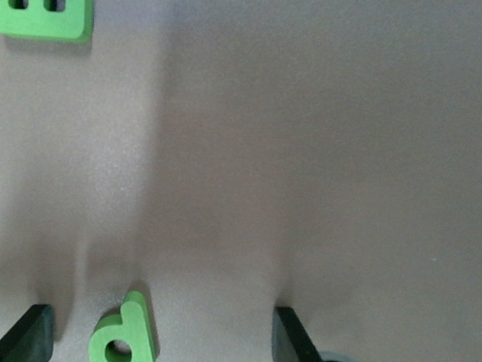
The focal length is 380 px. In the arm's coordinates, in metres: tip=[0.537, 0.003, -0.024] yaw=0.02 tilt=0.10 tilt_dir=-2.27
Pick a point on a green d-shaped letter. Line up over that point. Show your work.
Green d-shaped letter: at (123, 340)
Going straight down, the gripper lands at: (162, 326)
Gap right in the image ≈ -0.012 m
Gap up in the image ≈ 0.008 m, ignoring height (the point only appears below the landing spot because of the viewpoint)
Image right, in the arm's axes = (cos(yaw), sin(yaw)) = (cos(0.02), sin(0.02)) = (1.000, 0.020)
Image up, in the arm's axes = (-sin(yaw), cos(yaw)) = (-0.020, 1.000)
Move = gap right · image right + gap up · image up = -0.012 · (1.000, 0.020) + 0.008 · (-0.020, 1.000) = (-0.012, 0.008) m
Goal = tip + move = (0.537, 0.003) + (-0.012, 0.008) = (0.525, 0.011) m
Distance to move = √((-0.012)² + 0.008²) = 0.014 m
Lined up to begin with (within 0.02 m)? 0.014 < 0.02, so yes
